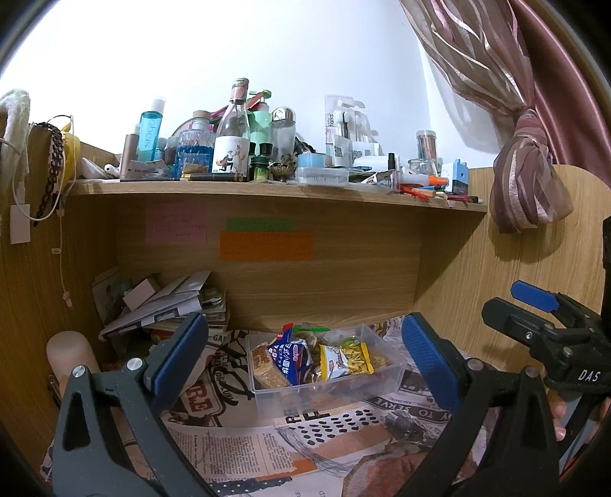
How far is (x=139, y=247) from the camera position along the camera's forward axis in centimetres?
42.6

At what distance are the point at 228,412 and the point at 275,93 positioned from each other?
2.108 ft

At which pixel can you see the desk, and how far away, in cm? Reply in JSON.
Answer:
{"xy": [343, 301], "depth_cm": 57.2}

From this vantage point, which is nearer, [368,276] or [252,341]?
[252,341]

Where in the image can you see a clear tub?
[326,385]

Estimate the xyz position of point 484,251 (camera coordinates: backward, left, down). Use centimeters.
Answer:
(-38.9, -37.9, 1.0)

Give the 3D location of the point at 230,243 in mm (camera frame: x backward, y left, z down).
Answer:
(-481, 160, -7)

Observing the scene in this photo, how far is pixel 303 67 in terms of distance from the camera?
46.1cm

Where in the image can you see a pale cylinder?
(70, 353)

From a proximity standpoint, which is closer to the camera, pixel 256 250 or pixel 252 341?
pixel 252 341

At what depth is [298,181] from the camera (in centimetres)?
26.8

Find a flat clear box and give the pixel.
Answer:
(323, 176)

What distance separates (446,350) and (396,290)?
575mm

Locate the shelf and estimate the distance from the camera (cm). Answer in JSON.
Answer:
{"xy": [267, 190], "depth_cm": 27.3}

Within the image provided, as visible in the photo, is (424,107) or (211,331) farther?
(424,107)

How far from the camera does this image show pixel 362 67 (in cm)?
49.3

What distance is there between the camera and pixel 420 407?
287 mm

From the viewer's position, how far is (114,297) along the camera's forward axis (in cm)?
36.7

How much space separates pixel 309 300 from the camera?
0.55m

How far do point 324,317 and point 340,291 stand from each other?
0.08 metres

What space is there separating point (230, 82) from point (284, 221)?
1.185 ft

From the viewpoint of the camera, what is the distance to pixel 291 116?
14.48 inches
